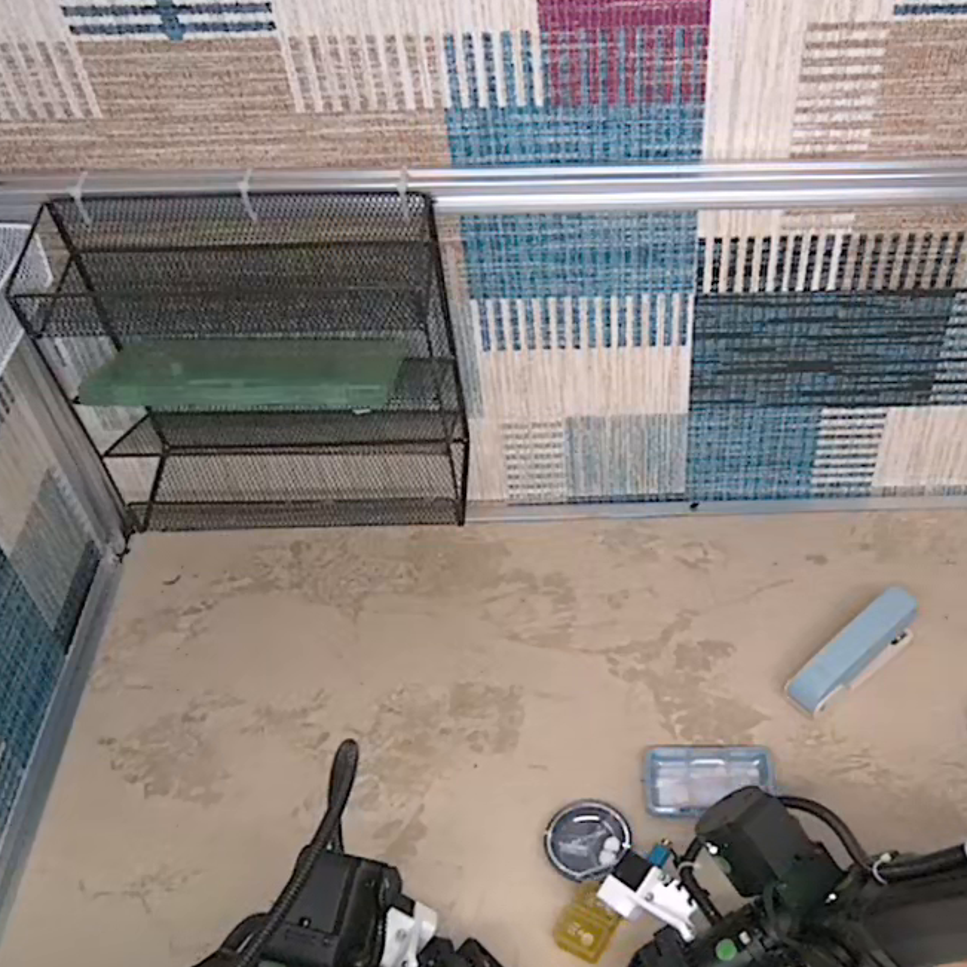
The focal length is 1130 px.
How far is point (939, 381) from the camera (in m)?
1.162
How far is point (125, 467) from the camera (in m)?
1.205
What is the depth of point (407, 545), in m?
1.210
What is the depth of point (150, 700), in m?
1.102
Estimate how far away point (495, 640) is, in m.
1.131
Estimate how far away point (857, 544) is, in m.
1.206
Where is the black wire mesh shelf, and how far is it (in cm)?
(238, 349), 108.7 cm
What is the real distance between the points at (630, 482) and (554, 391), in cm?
15.0
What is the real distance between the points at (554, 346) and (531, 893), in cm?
52.9
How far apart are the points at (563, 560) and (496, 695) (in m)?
0.187
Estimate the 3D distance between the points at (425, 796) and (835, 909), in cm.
43.2
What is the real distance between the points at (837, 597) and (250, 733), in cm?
59.5
